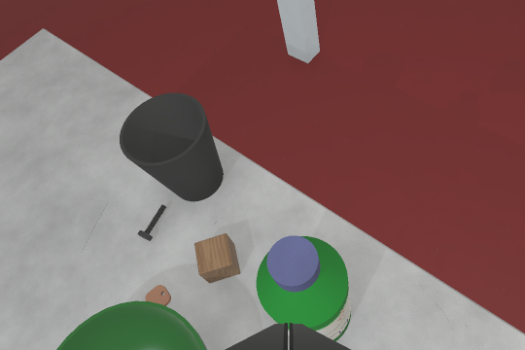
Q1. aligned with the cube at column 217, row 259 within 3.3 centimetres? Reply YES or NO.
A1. NO.

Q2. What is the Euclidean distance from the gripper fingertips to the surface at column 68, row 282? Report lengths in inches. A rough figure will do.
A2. Approx. 13 inches.

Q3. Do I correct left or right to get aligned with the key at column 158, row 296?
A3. Left.

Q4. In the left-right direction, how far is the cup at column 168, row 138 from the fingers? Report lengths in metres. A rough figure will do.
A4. 0.12 metres to the left.

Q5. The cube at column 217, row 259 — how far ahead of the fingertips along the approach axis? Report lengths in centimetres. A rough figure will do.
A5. Approx. 19 centimetres.

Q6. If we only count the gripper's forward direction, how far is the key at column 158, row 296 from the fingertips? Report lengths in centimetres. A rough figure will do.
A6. Approx. 21 centimetres.

